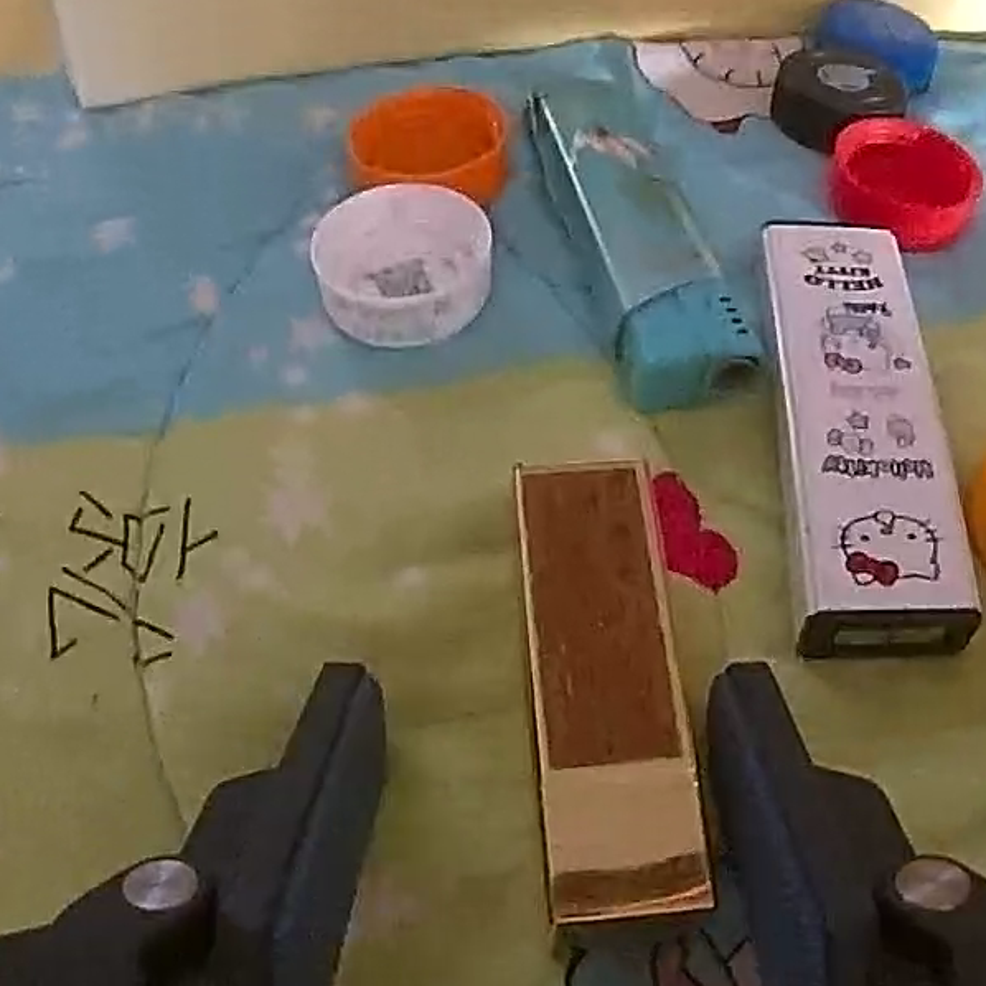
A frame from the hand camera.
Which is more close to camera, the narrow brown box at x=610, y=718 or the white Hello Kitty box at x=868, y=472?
The narrow brown box is nearer.

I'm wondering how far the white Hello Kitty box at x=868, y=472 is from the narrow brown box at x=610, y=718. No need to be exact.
approx 0.06 metres

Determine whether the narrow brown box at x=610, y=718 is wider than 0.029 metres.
No.

